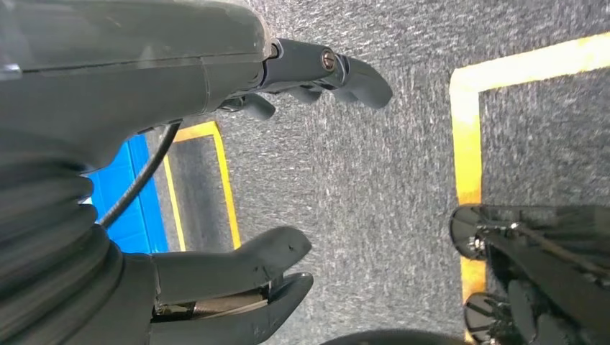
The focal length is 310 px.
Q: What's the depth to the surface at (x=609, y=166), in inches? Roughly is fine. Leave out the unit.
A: 13
